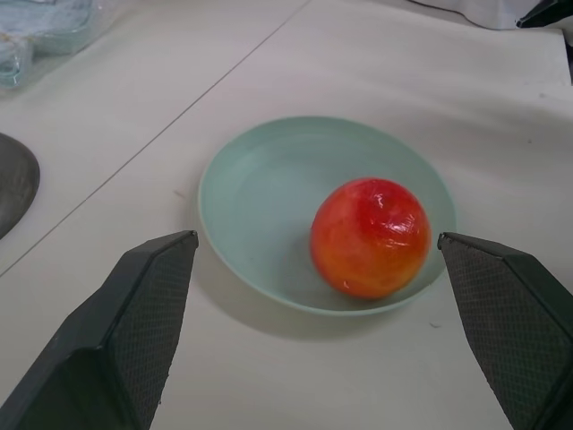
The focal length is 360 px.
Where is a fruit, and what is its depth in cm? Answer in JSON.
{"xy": [369, 237], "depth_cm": 19.8}
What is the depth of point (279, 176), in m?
0.30
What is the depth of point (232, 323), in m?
0.22
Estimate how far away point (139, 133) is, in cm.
32.7
